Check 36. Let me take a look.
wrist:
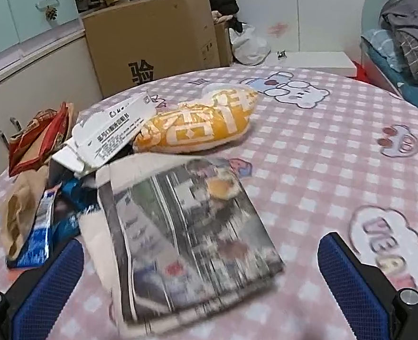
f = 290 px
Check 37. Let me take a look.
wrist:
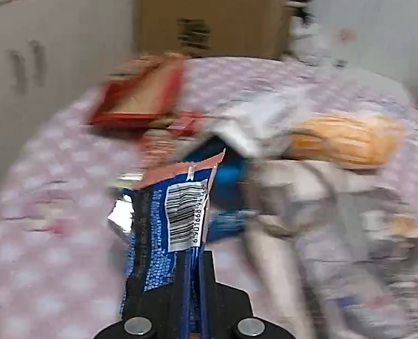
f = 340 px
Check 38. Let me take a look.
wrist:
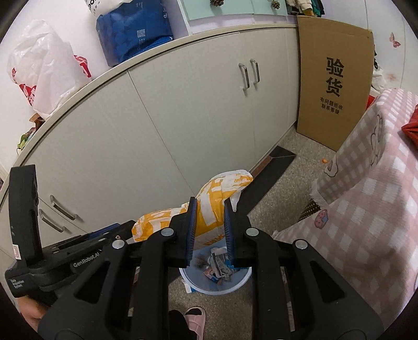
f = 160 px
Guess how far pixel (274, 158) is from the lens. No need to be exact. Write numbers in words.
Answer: Ninety-six centimetres
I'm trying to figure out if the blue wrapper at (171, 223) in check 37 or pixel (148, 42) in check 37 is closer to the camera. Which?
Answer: The blue wrapper at (171, 223) in check 37
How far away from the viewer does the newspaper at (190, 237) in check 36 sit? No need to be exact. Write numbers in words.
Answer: Eighteen centimetres
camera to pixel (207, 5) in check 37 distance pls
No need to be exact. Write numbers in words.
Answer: Ninety-six centimetres
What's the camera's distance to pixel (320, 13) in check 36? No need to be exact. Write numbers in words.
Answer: One hundred thirty-six centimetres
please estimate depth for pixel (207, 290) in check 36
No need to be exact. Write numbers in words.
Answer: Fifteen centimetres
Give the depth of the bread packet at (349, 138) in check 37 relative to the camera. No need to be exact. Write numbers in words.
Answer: Twenty-seven centimetres
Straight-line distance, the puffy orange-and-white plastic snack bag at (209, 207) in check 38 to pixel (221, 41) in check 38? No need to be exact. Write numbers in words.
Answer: Forty-eight centimetres
